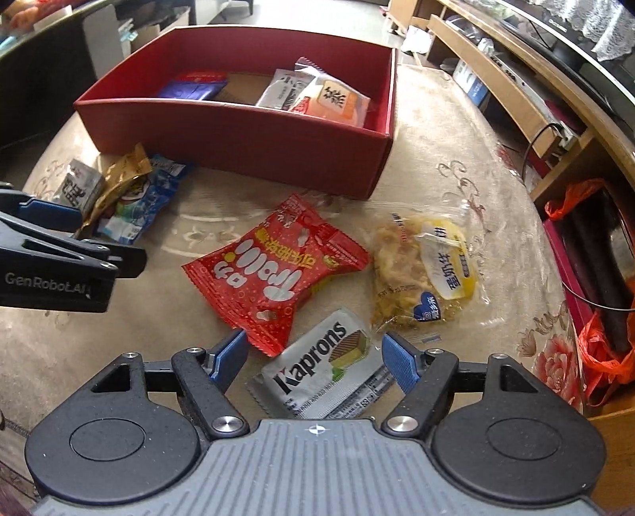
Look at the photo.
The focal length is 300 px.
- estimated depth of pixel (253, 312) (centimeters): 16.4
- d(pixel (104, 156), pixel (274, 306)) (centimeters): 23.7
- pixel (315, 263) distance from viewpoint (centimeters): 17.6
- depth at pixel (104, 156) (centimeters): 22.2
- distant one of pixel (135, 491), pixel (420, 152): pixel (420, 152)
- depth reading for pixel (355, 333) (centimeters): 16.8
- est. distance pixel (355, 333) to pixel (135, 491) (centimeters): 14.6
